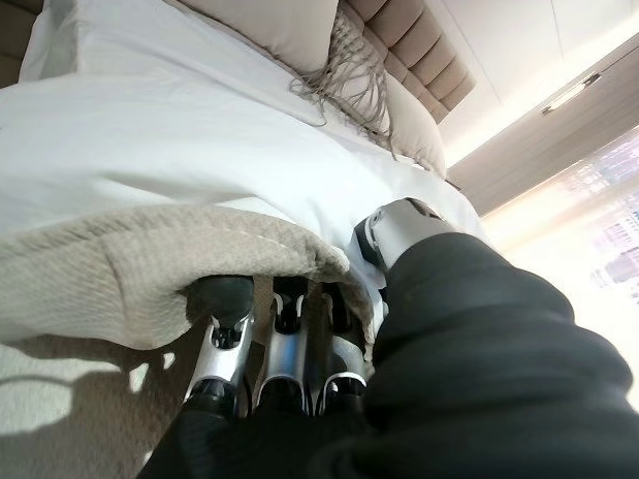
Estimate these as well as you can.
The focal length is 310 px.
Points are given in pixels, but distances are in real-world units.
d(the point at column 20, row 388, the point at column 42, row 436):
3 cm.
measured depth of the point at column 292, row 107:
88 cm.
measured depth of the point at column 51, row 386:
20 cm.
nearer to lens (the point at column 20, row 388 / the point at column 582, row 306):
The point at column 20, row 388.
estimated depth of the point at column 42, row 436:
19 cm.
